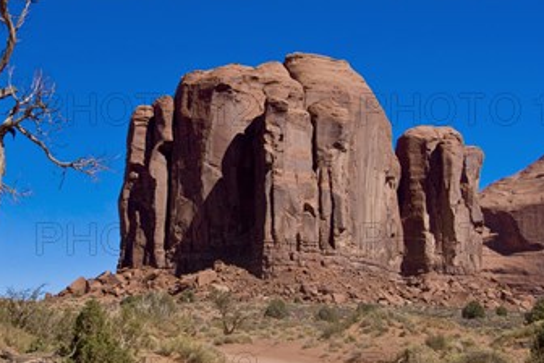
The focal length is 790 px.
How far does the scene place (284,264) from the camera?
67.3 metres

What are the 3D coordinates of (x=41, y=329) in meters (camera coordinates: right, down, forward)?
(-5.71, 3.68, 19.39)

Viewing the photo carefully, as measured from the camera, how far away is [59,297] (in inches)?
2669

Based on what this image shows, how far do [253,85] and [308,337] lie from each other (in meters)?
42.6

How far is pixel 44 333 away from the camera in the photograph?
62.1 feet

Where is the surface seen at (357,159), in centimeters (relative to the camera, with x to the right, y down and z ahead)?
(812, -213, 7770)

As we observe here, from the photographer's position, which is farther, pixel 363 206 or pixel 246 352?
pixel 363 206

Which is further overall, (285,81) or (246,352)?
(285,81)

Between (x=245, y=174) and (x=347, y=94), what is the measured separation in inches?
518

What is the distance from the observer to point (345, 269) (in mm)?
71024

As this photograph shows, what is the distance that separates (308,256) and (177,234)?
13.6 meters

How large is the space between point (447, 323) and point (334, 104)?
3461 centimetres

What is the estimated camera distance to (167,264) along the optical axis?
74462mm

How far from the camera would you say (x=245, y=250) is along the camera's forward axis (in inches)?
2817

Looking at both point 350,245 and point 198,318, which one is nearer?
point 198,318

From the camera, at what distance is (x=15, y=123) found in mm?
14539

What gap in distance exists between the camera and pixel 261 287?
6430cm

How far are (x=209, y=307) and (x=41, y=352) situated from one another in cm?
4161

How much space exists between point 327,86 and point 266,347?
47.4 meters

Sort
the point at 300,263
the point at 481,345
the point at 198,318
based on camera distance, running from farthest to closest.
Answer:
1. the point at 300,263
2. the point at 198,318
3. the point at 481,345

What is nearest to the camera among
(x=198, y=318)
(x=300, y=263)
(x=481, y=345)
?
(x=481, y=345)

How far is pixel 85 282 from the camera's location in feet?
233

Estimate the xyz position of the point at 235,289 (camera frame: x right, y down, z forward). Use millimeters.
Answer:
(-2930, 8574, 63665)
